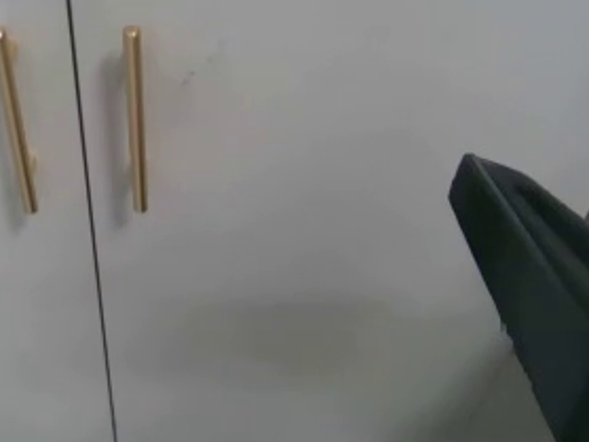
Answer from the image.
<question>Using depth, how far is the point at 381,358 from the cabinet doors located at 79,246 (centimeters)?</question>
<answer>About 32.9 centimeters</answer>
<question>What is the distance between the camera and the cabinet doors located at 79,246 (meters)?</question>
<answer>About 0.525 meters</answer>
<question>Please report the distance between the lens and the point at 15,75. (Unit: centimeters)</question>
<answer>About 40.9 centimeters</answer>
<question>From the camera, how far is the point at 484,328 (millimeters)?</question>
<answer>About 697 millimeters</answer>
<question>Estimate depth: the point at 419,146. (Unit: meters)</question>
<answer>About 0.517 meters</answer>
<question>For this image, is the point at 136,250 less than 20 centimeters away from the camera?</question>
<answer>No</answer>
